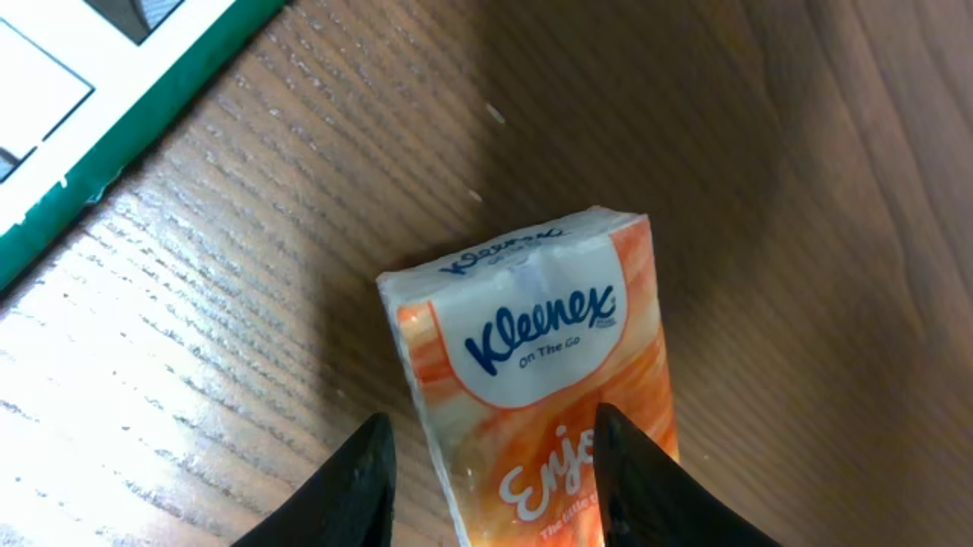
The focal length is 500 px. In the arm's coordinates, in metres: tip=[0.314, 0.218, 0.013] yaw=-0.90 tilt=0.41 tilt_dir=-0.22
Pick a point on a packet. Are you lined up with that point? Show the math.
Packet: pixel (525, 313)
Where the gripper would land: (480, 452)
Offset right in the image ~ 0.006 m
Offset up in the image ~ 0.028 m
Image right, in the arm's axes = (cos(yaw), sin(yaw)) = (cos(-0.90), sin(-0.90)) = (0.622, -0.783)
Image up, in the arm's axes = (-sin(yaw), cos(yaw)) = (0.783, 0.622)
Move = offset right * image right + offset up * image up = 0.006 * (0.622, -0.783) + 0.028 * (0.783, 0.622) = (0.026, 0.013) m
Goal = tip + move = (0.314, 0.218) + (0.026, 0.013) = (0.340, 0.231) m
Distance to move = sqrt(0.026**2 + 0.013**2) = 0.029 m
Lined up (within 0.02 m)? 0.029 >= 0.02, so no
